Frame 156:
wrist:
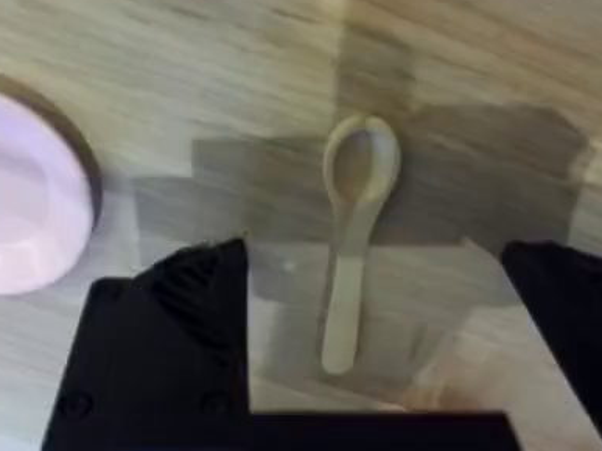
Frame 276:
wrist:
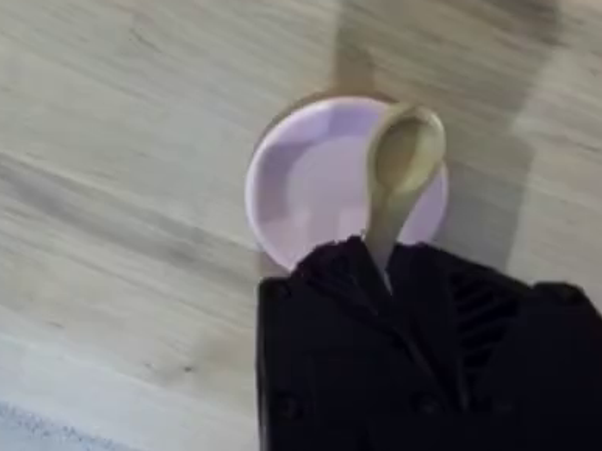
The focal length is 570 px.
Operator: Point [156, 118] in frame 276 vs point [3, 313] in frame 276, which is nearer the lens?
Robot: point [156, 118] in frame 276
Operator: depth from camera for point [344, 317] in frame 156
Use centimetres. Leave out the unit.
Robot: 22.8
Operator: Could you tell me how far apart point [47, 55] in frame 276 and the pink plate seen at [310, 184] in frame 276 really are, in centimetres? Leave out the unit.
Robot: 11.6
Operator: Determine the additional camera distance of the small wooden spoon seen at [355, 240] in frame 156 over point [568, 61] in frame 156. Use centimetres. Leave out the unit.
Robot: 3.0
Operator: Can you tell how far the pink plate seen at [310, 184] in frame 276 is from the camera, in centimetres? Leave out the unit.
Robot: 23.3
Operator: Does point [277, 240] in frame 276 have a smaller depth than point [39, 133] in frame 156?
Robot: Nope
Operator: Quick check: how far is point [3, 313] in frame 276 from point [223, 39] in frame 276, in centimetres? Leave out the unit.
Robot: 16.9
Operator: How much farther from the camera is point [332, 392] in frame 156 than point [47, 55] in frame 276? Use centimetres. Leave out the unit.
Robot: 3.9
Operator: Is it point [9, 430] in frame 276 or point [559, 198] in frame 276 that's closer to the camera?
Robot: point [559, 198] in frame 276
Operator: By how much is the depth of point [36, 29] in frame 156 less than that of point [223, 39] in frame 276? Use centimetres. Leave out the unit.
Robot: 4.8
